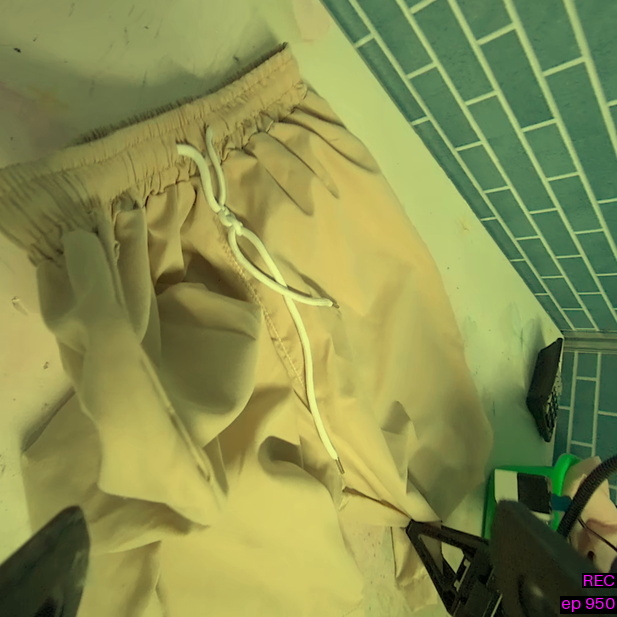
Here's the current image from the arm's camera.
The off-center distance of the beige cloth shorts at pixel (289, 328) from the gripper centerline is 0.3 cm right.
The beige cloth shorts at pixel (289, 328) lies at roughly 34.0 cm from the camera.
